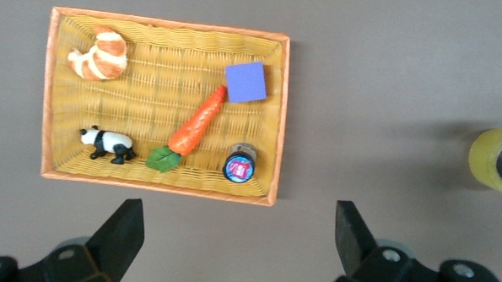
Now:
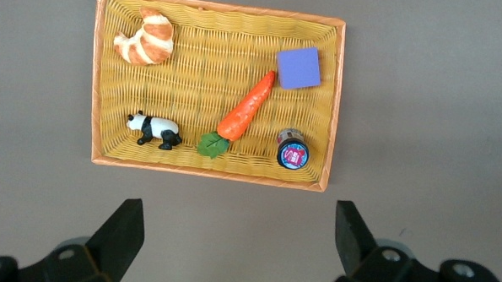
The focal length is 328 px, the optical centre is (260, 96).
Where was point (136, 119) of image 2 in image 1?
[89, 133]
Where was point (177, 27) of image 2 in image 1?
[132, 44]
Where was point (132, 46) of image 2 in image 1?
[85, 62]
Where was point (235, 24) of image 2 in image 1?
[186, 41]
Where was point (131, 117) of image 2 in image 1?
[84, 132]
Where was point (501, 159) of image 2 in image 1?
[455, 173]
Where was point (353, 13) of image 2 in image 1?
[302, 30]
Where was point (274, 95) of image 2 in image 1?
[226, 110]
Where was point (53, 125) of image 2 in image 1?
[9, 140]
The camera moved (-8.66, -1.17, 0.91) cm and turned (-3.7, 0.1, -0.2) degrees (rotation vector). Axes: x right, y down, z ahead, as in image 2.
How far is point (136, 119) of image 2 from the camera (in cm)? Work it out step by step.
In image 1: (89, 133)
Lens distortion: small
Corrected for the turn = (89, 133) rotated by (3.7, -0.1, 0.2) degrees = (89, 111)
Disparity in x = 89 - 136 = -47 px
Pixels from centre = 89 - 260 = -171 px
Depth = (focal length * move right - pixels from centre * move ahead) / disparity = (328 * (-8.66) - (-171) * 0.91) / (-47) = (-2840.48 - (-155.61)) / (-47) = -2684.87 / (-47) = 57.1 cm
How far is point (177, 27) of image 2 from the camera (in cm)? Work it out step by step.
In image 1: (132, 44)
Lens distortion: small
Corrected for the turn = (132, 44) rotated by (3.7, -0.1, 0.2) degrees = (130, 22)
Disparity in x = 130 - 177 = -47 px
Pixels from centre = 130 - 260 = -130 px
Depth = (focal length * move right - pixels from centre * move ahead) / disparity = (328 * (-8.66) - (-130) * 0.91) / (-47) = (-2840.48 - (-118.3)) / (-47) = -2722.18 / (-47) = 57.9 cm
